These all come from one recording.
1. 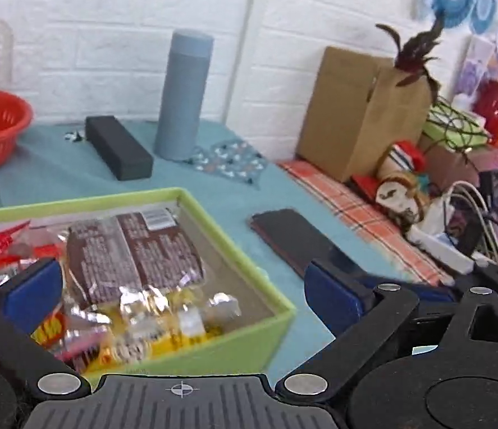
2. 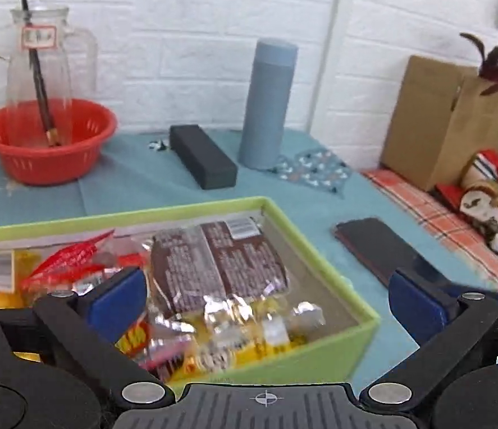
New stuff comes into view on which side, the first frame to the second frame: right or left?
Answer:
Left.
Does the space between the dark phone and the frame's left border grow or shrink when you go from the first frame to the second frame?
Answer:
Grow.
